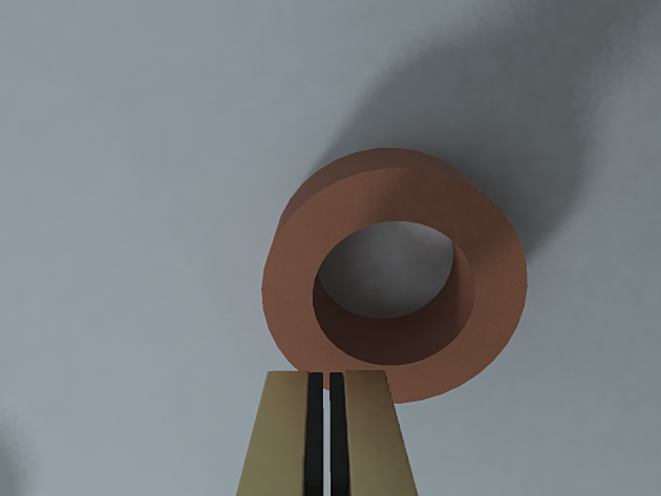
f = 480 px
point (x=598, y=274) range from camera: 113 millimetres.
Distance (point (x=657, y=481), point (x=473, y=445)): 55 millimetres.
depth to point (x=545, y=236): 110 millimetres.
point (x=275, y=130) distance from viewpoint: 101 millimetres.
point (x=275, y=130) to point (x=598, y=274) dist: 82 millimetres.
